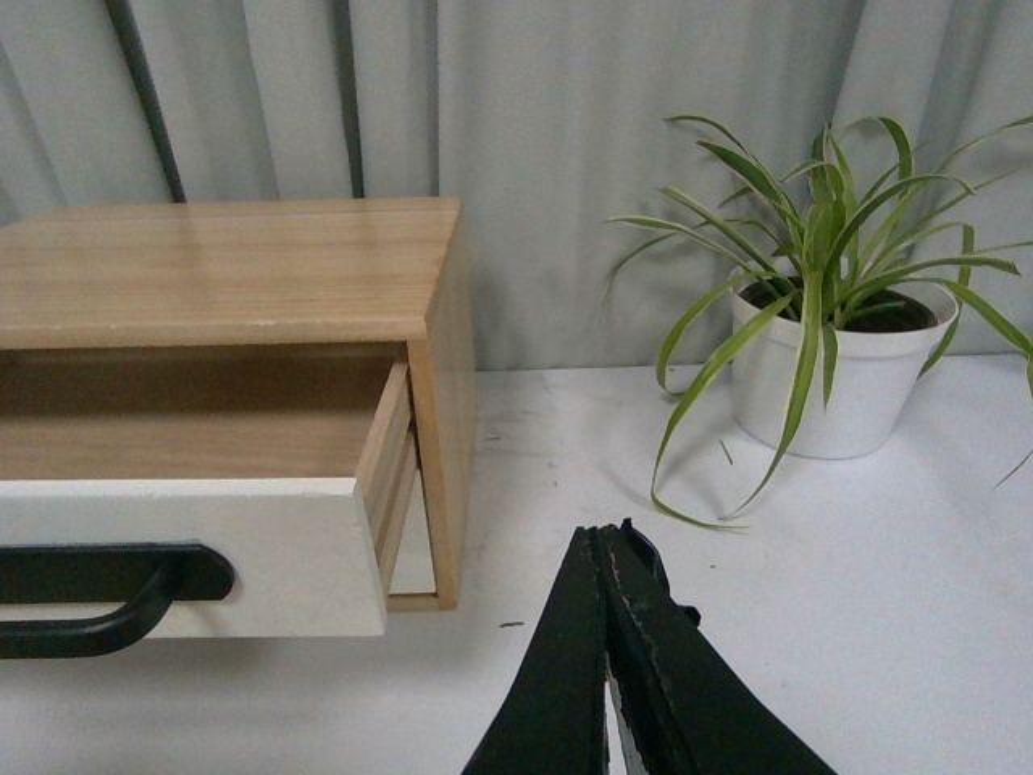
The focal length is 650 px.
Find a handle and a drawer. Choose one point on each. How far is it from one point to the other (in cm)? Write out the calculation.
Handle: pixel (97, 591), depth ≈ 23.9 cm
Drawer: pixel (210, 557), depth ≈ 23.4 cm
Offset across the image ≈ 4.8 cm
Depth offset = 23.9 - 23.4 = 0.5 cm
Straight-line distance = √(offset across the image² + depth offset²) = √(4.8² + 0.5²) = 4.8 cm
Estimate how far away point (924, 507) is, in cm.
51.1
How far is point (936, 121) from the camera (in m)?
0.57
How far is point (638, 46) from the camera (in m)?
0.54
